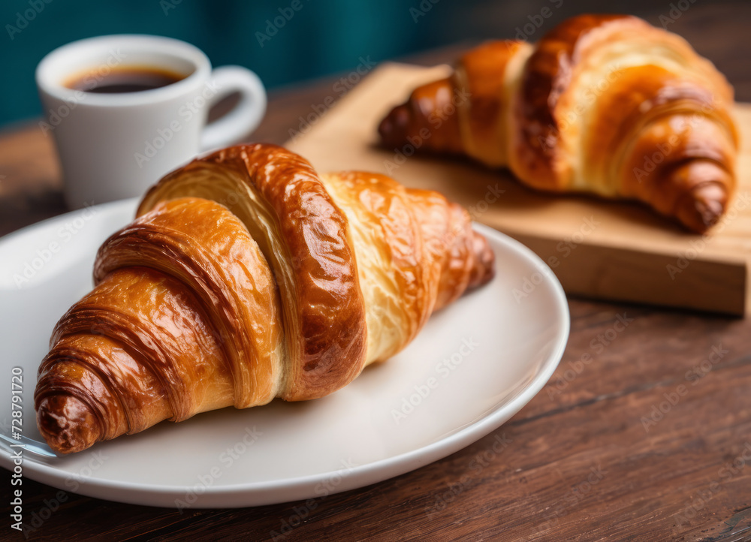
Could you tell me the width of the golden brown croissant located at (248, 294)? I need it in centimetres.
around 7.7cm
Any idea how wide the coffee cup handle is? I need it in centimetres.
around 2.7cm
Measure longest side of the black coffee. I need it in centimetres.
around 5.1cm
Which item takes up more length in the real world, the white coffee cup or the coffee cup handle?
the white coffee cup
